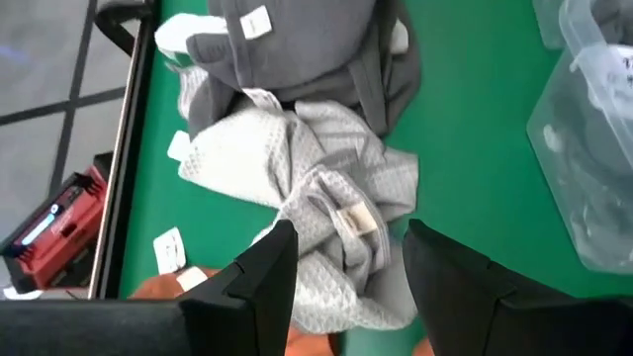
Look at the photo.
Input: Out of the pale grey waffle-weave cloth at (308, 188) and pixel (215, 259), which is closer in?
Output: the pale grey waffle-weave cloth at (308, 188)
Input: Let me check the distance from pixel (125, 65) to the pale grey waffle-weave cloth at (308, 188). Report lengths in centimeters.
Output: About 197.3 centimeters, straight-line.
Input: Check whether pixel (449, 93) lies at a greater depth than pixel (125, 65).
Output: No.
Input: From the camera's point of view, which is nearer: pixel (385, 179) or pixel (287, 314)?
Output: Should be pixel (287, 314).
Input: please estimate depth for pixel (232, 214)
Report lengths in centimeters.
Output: Around 36.1 centimeters.
